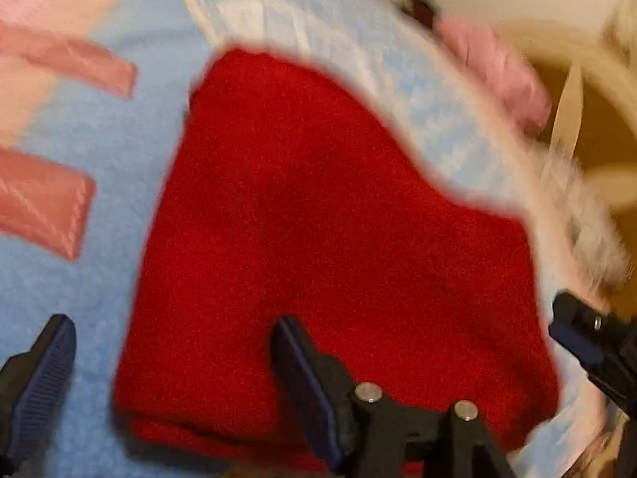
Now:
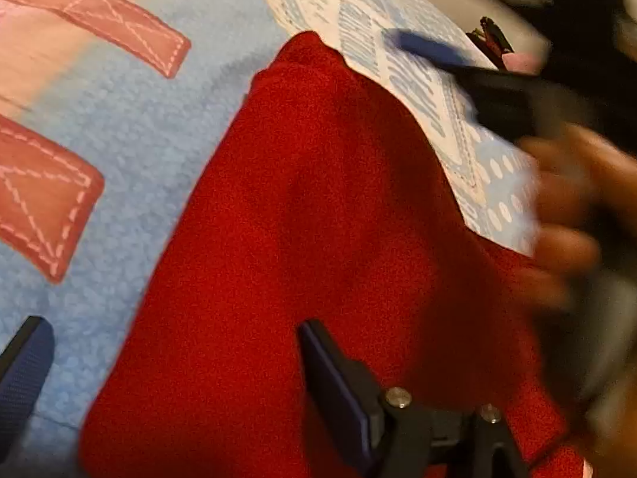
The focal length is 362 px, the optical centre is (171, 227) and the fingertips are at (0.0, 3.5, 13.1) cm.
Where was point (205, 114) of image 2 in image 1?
[162, 124]
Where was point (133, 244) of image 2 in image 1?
[128, 226]
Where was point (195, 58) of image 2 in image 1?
[144, 80]
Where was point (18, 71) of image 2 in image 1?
[6, 109]
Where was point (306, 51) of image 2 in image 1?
[238, 62]
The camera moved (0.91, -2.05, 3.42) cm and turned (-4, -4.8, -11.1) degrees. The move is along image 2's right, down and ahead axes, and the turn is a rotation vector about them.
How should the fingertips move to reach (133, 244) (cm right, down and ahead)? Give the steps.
Same point in image 1: (128, 226)
Lens distortion: small
Without the rotation = (128, 226) rotated by (4, 4.8, 11.1) degrees = (162, 196)
Parallax in y = 196 - 244 = -48 px
Pixels from centre = 196 - 227 = -31 px
Depth = (focal length × move down - pixels from centre × move ahead) / parallax = (362 × (-2.05) - (-31) × 3.42) / (-48) = (-742.1 - (-106.02)) / (-48) = -636.08 / (-48) = 13.3 cm
Right of the camera = (x - centre x) × depth / focal length = (133 - 171) × 13.3 / 362 = -1.4 cm
Down from the camera = (y - centre y) × depth / focal length = (244 - 227) × 13.3 / 362 = 0.6 cm
From the fingertips = (right, down, depth) - fingertips = (-1.4, 0.6, 13.3) - (0.0, 3.5, 13.1) = (-1.4, -2.9, 0.2) cm
Would closing now pinch that exact spot? no
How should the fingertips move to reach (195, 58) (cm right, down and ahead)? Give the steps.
Same point in image 1: (144, 80)
Lens distortion: too large to triangulate
Depth by eye ≈ 19.7 cm
Right of the camera ≈ 1.5 cm
Down from the camera ≈ -10.0 cm
From the fingertips = (right, down, depth) - fingertips = (1.5, -10.0, 19.7) - (0.0, 3.5, 13.1) = (1.5, -13.5, 6.6) cm
Would closing now pinch that exact spot? no
